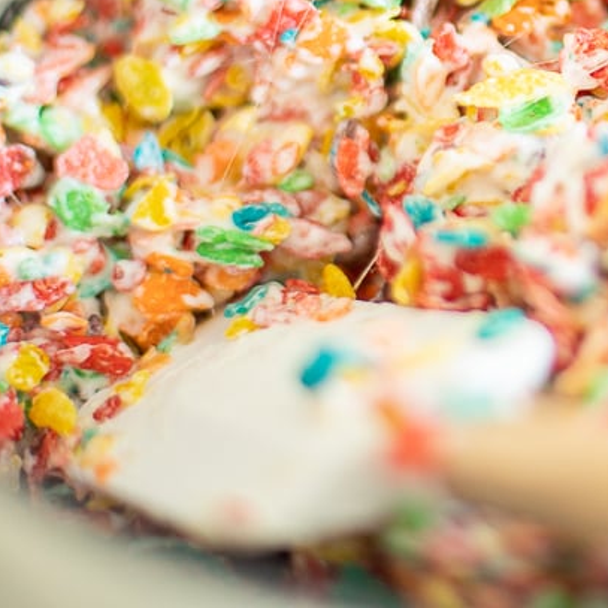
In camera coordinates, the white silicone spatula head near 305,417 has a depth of 31.0 cm.
